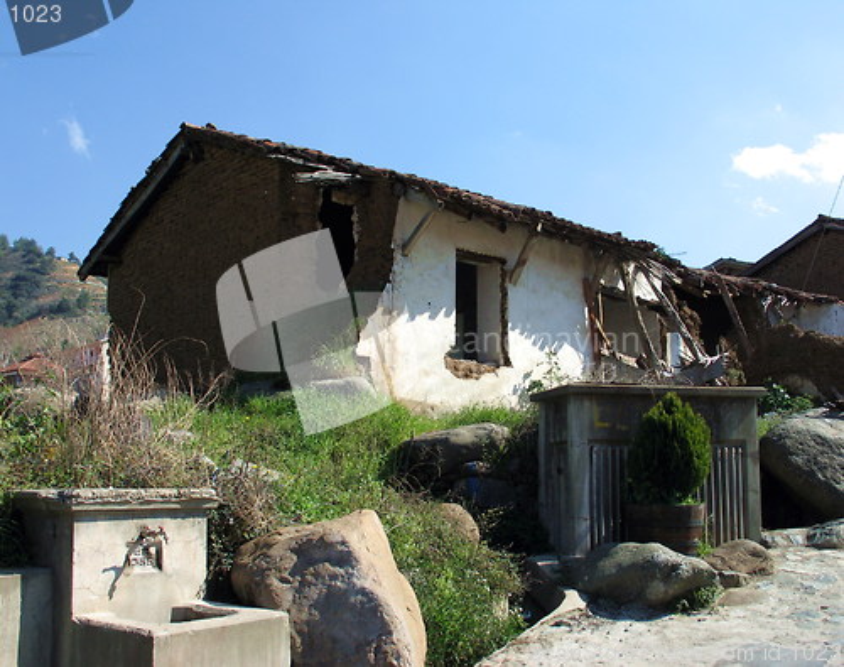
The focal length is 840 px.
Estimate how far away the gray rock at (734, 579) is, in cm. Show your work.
Edges: (717, 575), (751, 577)
Physical size ≈ 28.1 cm
Apparent size = √((751 − 717)² + (577 − 575)²) = 34 px
Distance from the camera = focal length × physical size ÷ apparent size = 840 × 28.1 ÷ 34 = 694.2 cm
